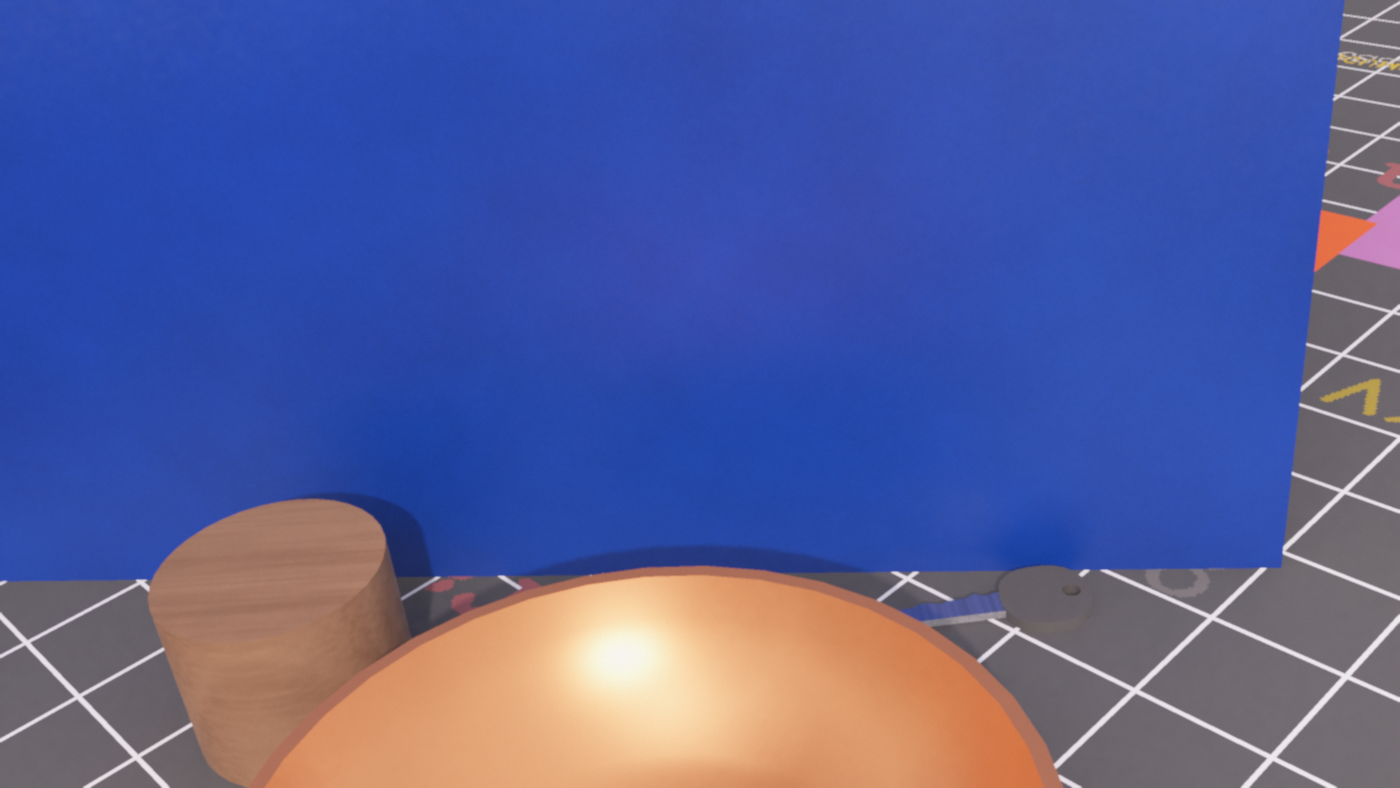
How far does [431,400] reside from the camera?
340 mm

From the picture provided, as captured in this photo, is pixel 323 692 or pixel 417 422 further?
pixel 417 422

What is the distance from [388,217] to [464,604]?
95 millimetres

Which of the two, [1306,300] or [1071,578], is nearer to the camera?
[1306,300]

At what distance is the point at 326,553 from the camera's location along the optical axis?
31.2cm

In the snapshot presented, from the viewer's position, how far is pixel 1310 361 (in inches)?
16.10

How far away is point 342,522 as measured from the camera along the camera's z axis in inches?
12.65

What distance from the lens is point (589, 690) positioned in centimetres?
29.7

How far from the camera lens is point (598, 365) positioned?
330 millimetres

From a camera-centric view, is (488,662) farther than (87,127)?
No

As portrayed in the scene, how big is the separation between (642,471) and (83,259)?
132 mm

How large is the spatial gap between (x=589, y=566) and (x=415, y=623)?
0.140ft

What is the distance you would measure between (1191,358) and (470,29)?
0.160 metres

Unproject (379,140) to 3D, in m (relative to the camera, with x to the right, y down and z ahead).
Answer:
(-0.065, -0.052, 0.308)

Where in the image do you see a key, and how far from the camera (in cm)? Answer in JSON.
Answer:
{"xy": [1020, 602], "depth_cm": 33.1}

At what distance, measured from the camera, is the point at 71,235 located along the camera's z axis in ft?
1.079

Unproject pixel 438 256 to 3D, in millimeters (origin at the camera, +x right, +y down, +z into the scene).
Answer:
(-56, -29, 321)

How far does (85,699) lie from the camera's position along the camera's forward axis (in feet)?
1.118
